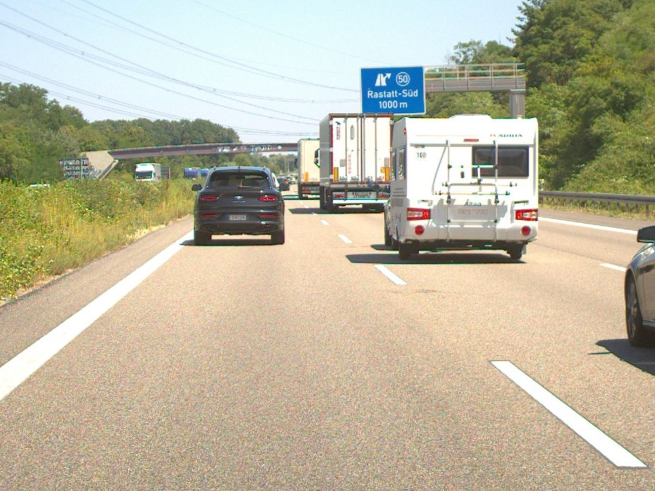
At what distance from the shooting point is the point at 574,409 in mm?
13227

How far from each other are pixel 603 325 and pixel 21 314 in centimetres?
632

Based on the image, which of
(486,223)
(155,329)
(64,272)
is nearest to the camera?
(155,329)

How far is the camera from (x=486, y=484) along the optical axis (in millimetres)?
10110

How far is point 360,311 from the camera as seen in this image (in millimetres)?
22423

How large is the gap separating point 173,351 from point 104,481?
292 inches

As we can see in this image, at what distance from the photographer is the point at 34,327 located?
2013 cm

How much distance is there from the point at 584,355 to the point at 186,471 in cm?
719

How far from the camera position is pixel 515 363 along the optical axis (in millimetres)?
16367

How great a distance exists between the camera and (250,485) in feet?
33.0

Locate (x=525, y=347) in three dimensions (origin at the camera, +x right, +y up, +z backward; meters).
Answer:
(1.71, -0.87, -17.79)

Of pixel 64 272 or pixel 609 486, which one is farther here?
pixel 64 272

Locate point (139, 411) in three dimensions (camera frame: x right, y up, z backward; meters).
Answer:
(-1.21, -1.06, -13.15)

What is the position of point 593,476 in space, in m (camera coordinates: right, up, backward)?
(1.34, -1.15, -10.36)

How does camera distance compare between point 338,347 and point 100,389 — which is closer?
point 100,389

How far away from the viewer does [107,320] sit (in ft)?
69.5

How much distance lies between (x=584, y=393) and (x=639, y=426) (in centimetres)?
172

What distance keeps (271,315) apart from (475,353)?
16.3ft

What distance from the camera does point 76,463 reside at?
10851mm

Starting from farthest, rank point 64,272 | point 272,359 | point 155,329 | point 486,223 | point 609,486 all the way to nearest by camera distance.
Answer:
point 486,223
point 64,272
point 155,329
point 272,359
point 609,486

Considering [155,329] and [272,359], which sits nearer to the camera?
[272,359]

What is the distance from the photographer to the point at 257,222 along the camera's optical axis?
42.8 m

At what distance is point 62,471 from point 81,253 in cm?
2145
